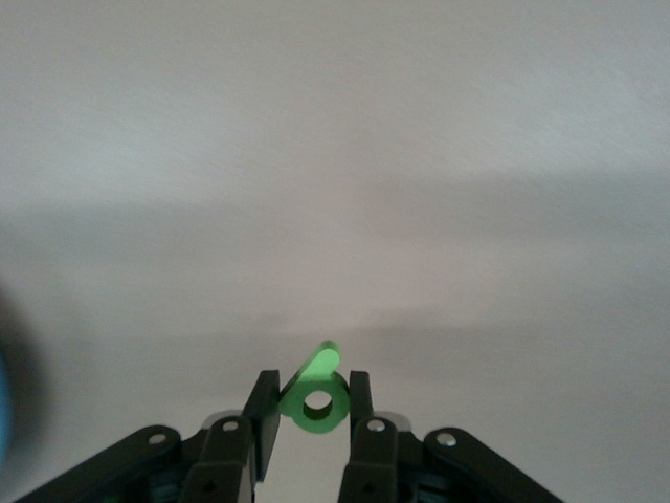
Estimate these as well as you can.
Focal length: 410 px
Depth of the surface at column 365, row 468 from the viewer?
Answer:
9.1 cm
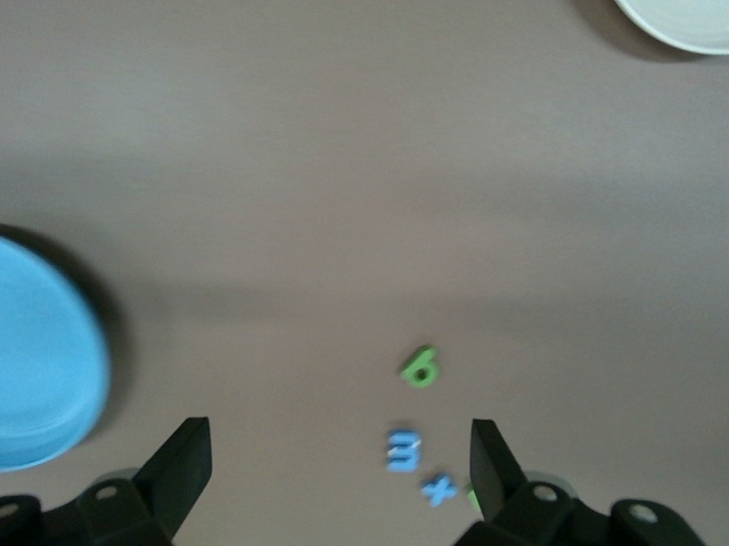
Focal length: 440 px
Depth of the cream-beige plate located at column 684, row 25 from the viewer?
Answer:
28.0 cm
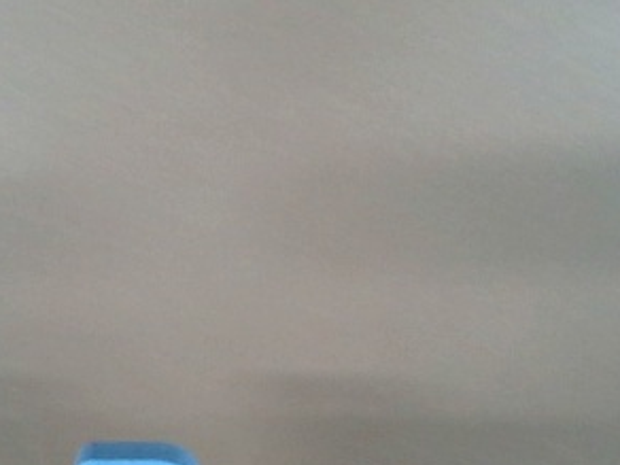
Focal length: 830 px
Depth of the surface at column 192, row 168 from the viewer?
Answer:
21.9 cm
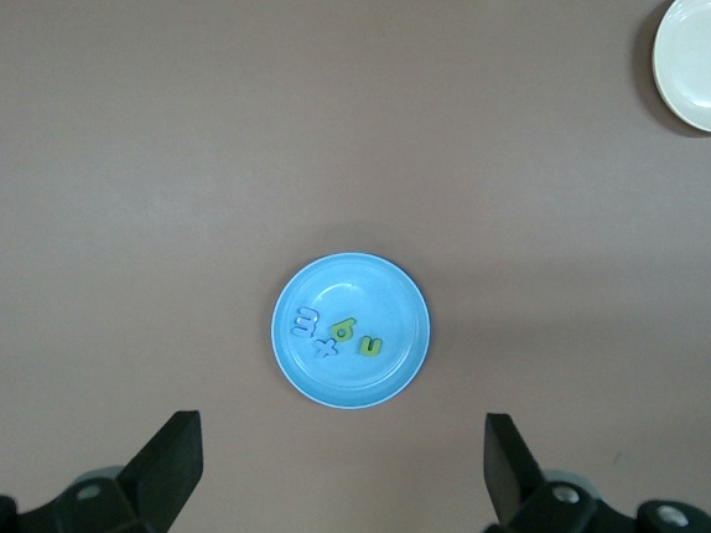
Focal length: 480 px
Depth of the surface at column 104, row 517 from the viewer?
Answer:
9.9 cm
